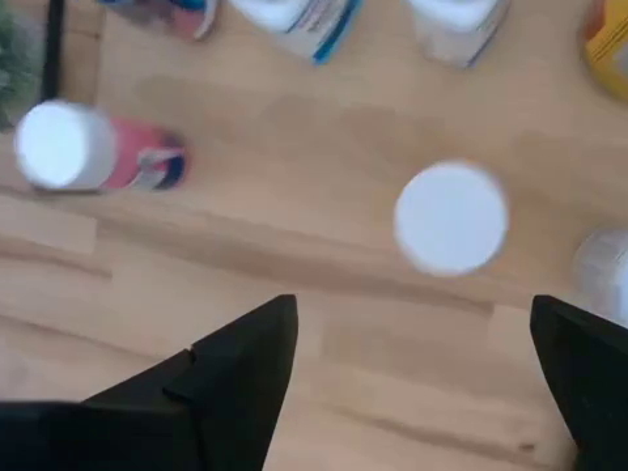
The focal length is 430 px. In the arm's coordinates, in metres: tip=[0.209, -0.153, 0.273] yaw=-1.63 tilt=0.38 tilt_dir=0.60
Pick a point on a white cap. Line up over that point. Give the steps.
White cap: at (450, 217)
Spot straight below the gripper: (442, 272)
Error right in the image ≈ 0.003 m
Error up in the image ≈ 0.022 m
Image right, in the arm's axes = (cos(yaw), sin(yaw)) = (cos(-1.63), sin(-1.63)) = (-0.059, -0.998)
Image up, in the arm's axes = (-sin(yaw), cos(yaw)) = (0.998, -0.059)
Move = error right × image right + error up × image up = 0.003 × (-0.059, -0.998) + 0.022 × (0.998, -0.059) = (0.022, -0.004) m
Goal = tip + move = (0.209, -0.153) + (0.022, -0.004) = (0.231, -0.157) m
Length of the move = √(0.022² + (-0.004)²) = 0.022 m
Lined up before the move (within 0.02 m)? 0.022 ≥ 0.02, so no
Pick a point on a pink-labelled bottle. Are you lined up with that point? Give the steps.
Pink-labelled bottle: at (87, 151)
Spot straight below the gripper: (442, 272)
Error right in the image ≈ -0.157 m
Error up in the image ≈ 0.051 m
Image right, in the arm's axes = (cos(yaw), sin(yaw)) = (cos(-1.63), sin(-1.63)) = (-0.059, -0.998)
Image up, in the arm's axes = (-sin(yaw), cos(yaw)) = (0.998, -0.059)
Move = error right × image right + error up × image up = -0.157 × (-0.059, -0.998) + 0.051 × (0.998, -0.059) = (0.060, 0.154) m
Goal = tip + move = (0.209, -0.153) + (0.060, 0.154) = (0.269, 0.001) m
Length of the move = √(0.060² + 0.154²) = 0.165 m
Lined up (within 0.02 m)? 0.165 ≥ 0.02, so no
